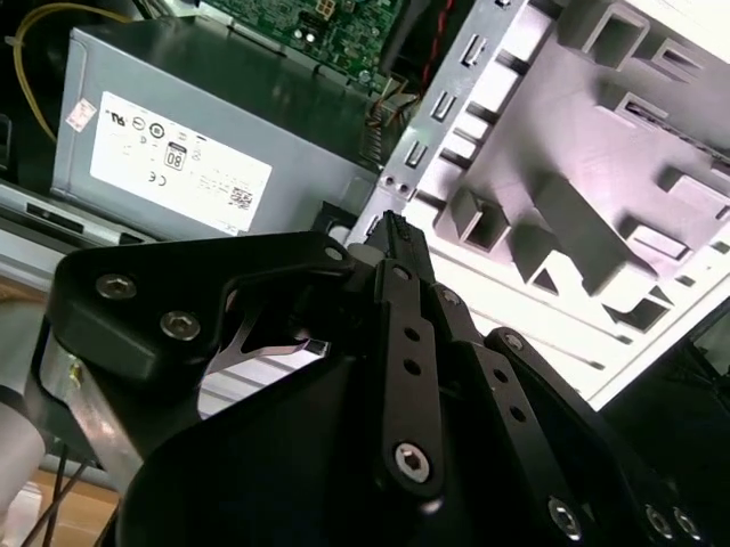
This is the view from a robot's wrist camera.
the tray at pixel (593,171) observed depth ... 35.4 cm
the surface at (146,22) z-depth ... 23.2 cm
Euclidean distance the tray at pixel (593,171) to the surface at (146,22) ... 32.3 cm
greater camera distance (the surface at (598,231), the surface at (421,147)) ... the surface at (598,231)
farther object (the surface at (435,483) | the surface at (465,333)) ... the surface at (465,333)
